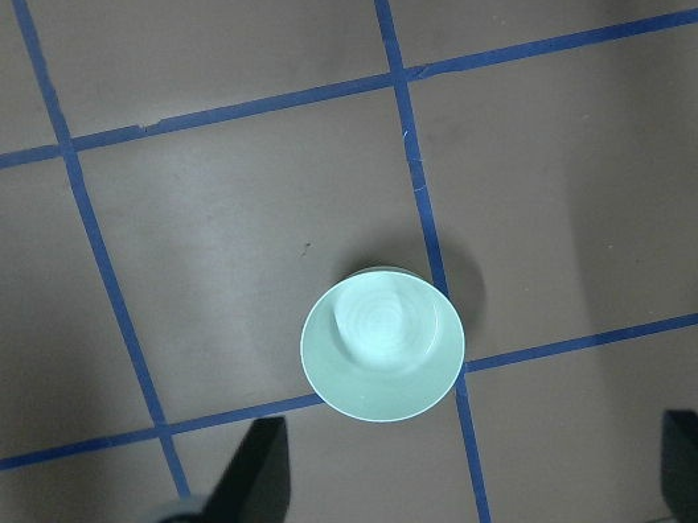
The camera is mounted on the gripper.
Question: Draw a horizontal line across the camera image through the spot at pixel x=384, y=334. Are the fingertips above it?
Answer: No.

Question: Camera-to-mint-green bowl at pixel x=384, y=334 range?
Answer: Roughly 485 millimeters.

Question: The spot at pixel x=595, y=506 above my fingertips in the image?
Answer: No.

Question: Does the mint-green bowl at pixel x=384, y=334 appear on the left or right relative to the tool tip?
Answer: Left.

